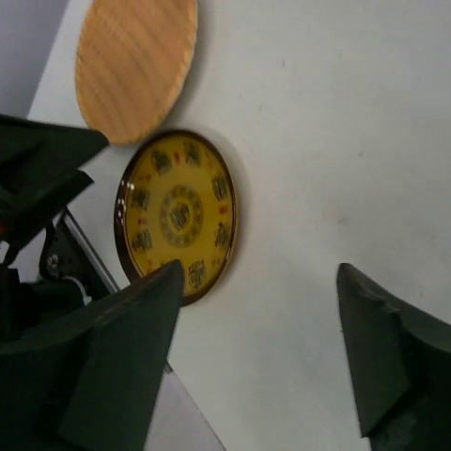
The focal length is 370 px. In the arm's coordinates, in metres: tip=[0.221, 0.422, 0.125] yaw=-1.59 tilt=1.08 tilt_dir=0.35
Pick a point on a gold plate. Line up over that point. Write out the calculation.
Gold plate: pixel (176, 210)
Where the gripper would land: (358, 268)
Error right in the picture ≈ -0.165 m
Error up in the picture ≈ 0.048 m
Picture right, in the arm's axes = (cos(yaw), sin(yaw)) = (cos(-1.59), sin(-1.59)) = (-0.019, -1.000)
Picture up, in the arm's axes = (-sin(yaw), cos(yaw)) = (1.000, -0.019)
Move = error right * picture right + error up * picture up = -0.165 * (-0.019, -1.000) + 0.048 * (1.000, -0.019) = (0.051, 0.164) m
Target = tip + move = (0.221, 0.422) + (0.051, 0.164) = (0.272, 0.586) m
Length of the move = sqrt(0.051^2 + 0.164^2) = 0.172 m
Already lined up (within 0.02 m)? 0.172 >= 0.02, so no
